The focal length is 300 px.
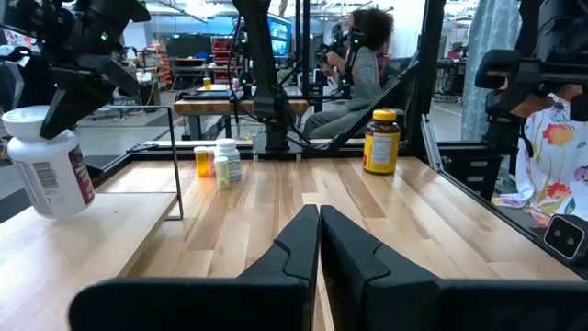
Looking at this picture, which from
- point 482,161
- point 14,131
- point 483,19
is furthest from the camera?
point 483,19

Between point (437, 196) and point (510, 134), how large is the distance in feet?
1.283

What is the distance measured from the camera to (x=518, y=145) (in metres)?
0.836

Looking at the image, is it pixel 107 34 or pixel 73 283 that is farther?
pixel 107 34

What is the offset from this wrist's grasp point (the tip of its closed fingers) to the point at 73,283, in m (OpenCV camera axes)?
(-0.223, 0.092, 0.171)

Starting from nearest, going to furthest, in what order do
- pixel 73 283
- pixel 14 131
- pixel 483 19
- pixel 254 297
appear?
pixel 254 297 < pixel 73 283 < pixel 14 131 < pixel 483 19

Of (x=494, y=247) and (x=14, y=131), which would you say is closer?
(x=14, y=131)

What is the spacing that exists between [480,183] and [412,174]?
28.3 centimetres

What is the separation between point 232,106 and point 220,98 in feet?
0.379

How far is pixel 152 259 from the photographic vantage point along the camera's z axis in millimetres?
387

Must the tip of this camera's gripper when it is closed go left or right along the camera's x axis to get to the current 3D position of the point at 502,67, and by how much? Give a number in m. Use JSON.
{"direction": "right", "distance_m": 0.269}

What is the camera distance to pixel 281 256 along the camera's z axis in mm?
67

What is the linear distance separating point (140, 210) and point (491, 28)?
3096mm

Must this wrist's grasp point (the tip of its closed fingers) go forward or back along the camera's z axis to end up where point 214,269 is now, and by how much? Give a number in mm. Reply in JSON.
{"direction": "forward", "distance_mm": 261}

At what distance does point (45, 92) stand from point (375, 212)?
50.2 centimetres

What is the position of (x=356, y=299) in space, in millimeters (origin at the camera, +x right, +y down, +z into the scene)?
(13, 28, 64)

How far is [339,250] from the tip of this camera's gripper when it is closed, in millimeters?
34

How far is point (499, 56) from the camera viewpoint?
39.2 centimetres

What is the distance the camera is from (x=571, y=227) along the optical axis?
380 millimetres

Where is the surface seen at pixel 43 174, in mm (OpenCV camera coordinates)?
(-303, 8, 354)

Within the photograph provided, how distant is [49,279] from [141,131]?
14.621 feet

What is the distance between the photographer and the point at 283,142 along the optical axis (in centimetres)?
75.2

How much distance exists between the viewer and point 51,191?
362 mm

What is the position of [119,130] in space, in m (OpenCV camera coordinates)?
(-2.589, -0.553, 4.345)

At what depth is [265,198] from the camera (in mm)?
555

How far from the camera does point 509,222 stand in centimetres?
46.5

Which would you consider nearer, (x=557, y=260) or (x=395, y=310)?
(x=395, y=310)
